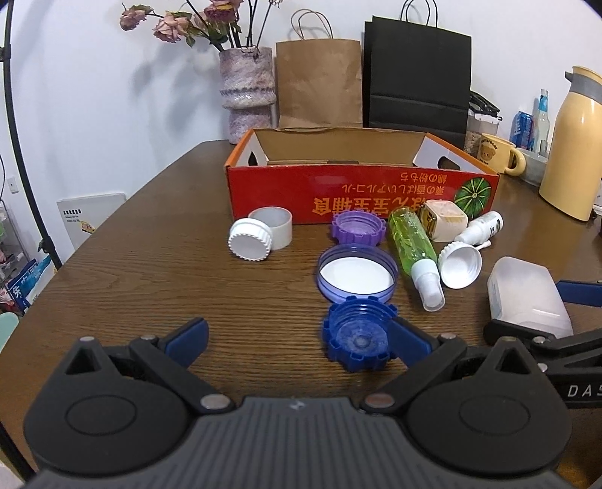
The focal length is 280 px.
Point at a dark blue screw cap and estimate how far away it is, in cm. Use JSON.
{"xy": [357, 339], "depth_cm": 17.2}
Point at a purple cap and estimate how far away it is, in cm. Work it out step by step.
Pixel: (359, 227)
Edges: (331, 225), (385, 229)
Size in the image = sqrt((385 - 331)^2 + (229 - 225)^2) = 54 px
Real size ≈ 5.3 cm
Distance = focal length * real size / size in the image = 280 * 5.3 / 54 = 27.5 cm
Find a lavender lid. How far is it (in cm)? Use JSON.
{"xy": [357, 272], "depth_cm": 24.3}
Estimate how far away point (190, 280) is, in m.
0.24
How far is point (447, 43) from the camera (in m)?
0.46
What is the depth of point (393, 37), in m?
0.47
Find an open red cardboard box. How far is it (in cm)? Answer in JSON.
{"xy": [361, 195], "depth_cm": 29.5}
